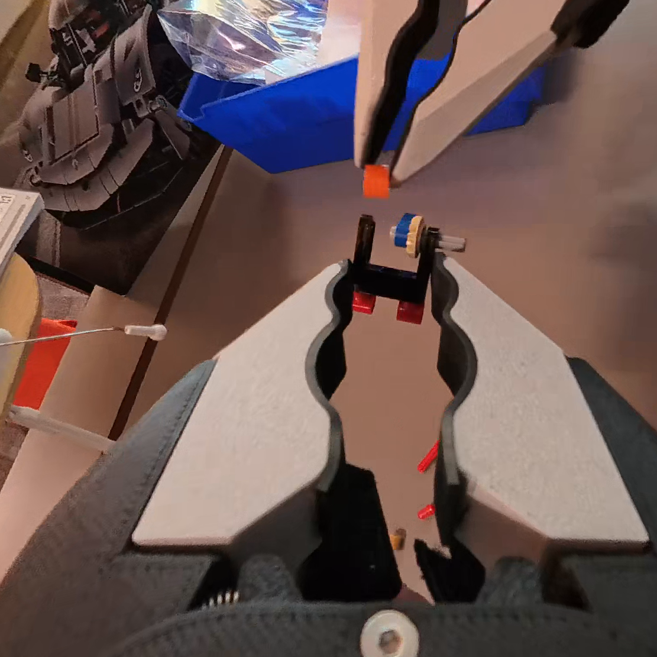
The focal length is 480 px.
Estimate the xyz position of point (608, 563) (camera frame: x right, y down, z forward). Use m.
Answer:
(0.036, 0.029, 0.057)

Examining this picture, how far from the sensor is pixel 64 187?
1.658 feet

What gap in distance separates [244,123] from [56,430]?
0.272 m

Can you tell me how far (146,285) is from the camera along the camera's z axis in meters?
0.565

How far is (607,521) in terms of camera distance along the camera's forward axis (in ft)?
0.199

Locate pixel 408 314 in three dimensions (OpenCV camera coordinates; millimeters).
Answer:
(27, -5, 151)

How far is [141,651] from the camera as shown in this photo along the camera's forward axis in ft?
0.174

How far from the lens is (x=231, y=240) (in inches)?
19.61

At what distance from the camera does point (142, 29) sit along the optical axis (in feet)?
1.614

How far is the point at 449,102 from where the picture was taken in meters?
0.136

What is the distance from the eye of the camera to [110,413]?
51.0 centimetres

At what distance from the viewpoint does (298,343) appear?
0.099 meters

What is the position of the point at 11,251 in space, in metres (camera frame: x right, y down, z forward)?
(-0.188, -0.049, 0.320)

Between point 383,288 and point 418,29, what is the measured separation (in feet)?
0.266
